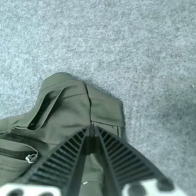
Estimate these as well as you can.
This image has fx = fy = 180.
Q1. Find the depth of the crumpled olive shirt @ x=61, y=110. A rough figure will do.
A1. 26 cm

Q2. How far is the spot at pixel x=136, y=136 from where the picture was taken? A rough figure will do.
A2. 23 cm

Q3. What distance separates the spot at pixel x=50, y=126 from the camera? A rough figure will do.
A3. 26 cm

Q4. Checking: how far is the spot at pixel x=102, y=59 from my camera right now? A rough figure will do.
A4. 27 cm

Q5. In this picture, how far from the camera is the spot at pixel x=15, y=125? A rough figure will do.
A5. 27 cm

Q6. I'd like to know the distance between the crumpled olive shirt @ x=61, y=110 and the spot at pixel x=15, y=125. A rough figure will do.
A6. 7 cm

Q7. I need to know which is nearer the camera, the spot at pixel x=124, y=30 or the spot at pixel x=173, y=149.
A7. the spot at pixel x=173, y=149

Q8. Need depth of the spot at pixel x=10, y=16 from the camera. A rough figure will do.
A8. 35 cm

